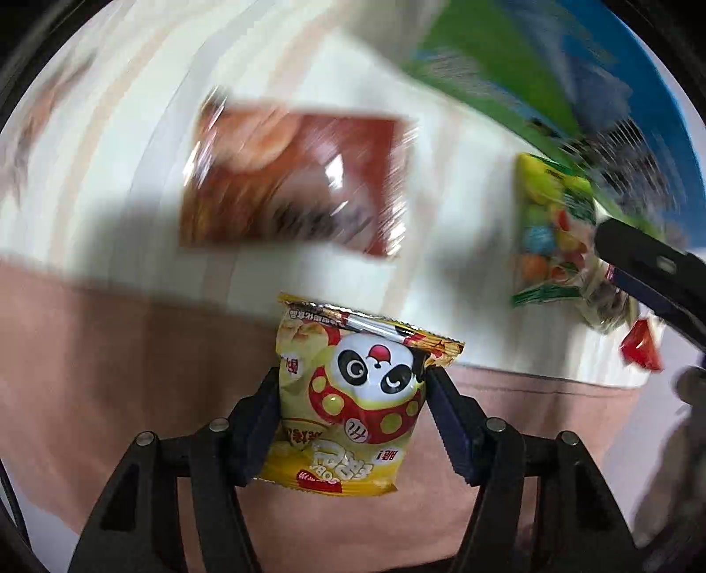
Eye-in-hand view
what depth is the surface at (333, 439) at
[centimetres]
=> 8.9
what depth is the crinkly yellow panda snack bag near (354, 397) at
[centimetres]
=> 8.7
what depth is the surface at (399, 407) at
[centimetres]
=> 8.9
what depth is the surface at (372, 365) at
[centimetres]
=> 8.8
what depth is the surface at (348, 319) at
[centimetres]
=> 8.7
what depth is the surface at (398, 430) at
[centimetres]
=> 9.1
